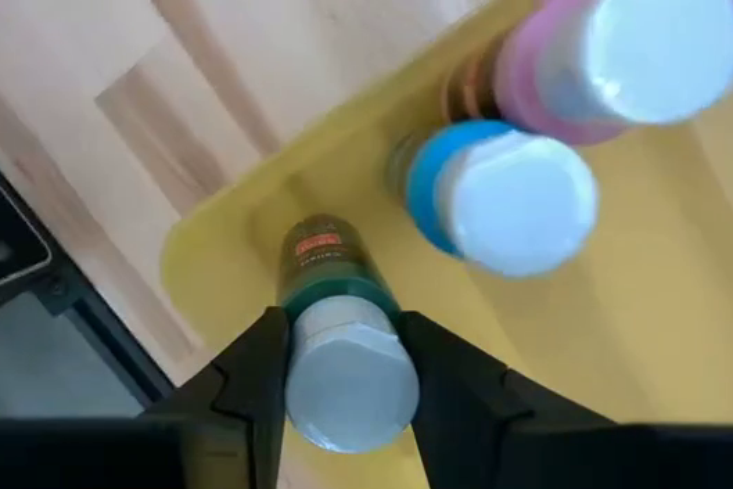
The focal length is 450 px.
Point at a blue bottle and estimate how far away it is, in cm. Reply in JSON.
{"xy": [498, 194], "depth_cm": 8.3}
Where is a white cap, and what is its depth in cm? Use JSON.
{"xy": [331, 299], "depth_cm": 9.8}
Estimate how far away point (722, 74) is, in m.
0.075
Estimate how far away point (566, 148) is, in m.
0.081
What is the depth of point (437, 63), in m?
0.170
